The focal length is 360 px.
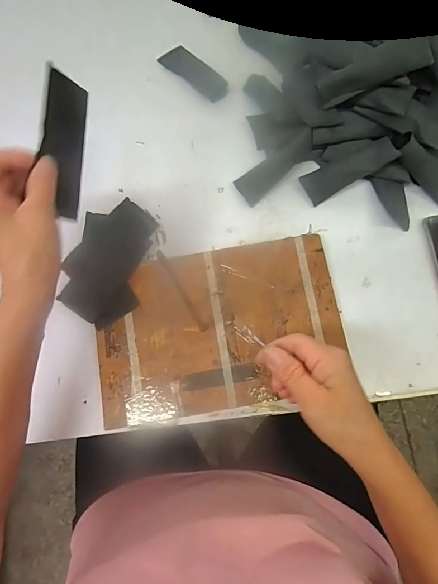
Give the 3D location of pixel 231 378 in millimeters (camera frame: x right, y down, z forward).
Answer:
(14, 95, 388)

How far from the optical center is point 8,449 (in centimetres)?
29.4

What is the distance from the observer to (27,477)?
1079 millimetres

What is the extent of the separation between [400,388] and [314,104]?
0.33 meters

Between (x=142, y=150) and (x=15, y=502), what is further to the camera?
(x=15, y=502)

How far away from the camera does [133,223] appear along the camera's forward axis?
0.43 m

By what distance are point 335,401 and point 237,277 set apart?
0.626ft

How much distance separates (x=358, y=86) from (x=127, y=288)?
0.33 metres

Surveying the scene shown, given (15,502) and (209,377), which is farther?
(15,502)

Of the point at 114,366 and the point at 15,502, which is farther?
the point at 15,502

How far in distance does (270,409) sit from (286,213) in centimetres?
23.4

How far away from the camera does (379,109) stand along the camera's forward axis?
38.4cm

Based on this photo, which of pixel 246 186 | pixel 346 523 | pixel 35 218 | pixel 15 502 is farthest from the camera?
pixel 15 502

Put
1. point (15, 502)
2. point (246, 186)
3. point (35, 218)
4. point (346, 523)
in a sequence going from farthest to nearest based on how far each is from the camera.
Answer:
point (15, 502)
point (246, 186)
point (346, 523)
point (35, 218)

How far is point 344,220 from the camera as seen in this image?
17.20 inches

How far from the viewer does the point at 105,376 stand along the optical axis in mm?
393

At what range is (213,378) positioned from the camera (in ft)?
1.27

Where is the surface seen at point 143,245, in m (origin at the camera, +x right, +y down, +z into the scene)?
(-0.090, -0.056, 0.424)

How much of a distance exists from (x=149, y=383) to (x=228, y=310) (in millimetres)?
119

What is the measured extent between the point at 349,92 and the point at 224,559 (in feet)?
1.47

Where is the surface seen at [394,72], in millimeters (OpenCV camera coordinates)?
(176, -220, 357)

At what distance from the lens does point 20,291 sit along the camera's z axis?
271 mm

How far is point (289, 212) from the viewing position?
0.44m
